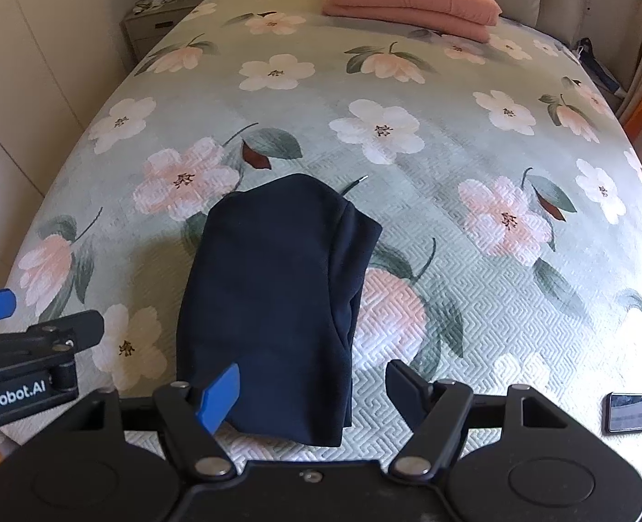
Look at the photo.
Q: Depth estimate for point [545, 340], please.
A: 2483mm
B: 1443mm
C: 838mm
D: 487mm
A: D
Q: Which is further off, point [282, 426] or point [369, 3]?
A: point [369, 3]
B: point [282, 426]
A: A
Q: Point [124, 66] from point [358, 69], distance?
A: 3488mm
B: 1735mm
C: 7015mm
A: B
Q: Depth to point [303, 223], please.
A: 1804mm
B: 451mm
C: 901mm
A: B
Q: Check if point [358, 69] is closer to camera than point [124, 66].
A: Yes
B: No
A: A
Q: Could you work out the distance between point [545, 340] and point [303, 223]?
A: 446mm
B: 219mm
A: A
